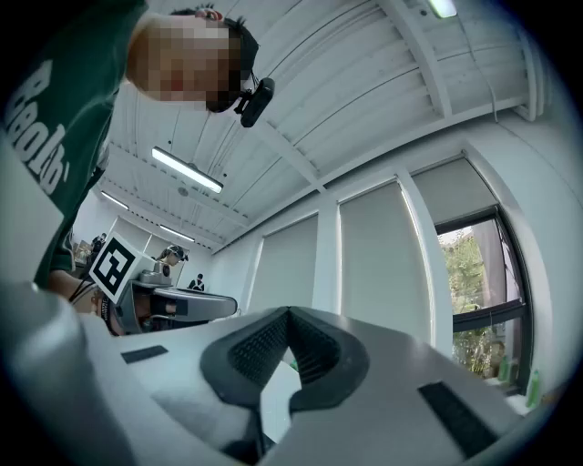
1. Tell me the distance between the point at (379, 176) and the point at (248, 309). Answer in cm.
259.6
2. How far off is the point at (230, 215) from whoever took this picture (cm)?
256.3
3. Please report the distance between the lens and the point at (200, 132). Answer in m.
1.291
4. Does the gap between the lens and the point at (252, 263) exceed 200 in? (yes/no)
no
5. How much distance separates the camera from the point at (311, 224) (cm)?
184.0
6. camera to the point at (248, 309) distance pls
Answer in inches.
80.9
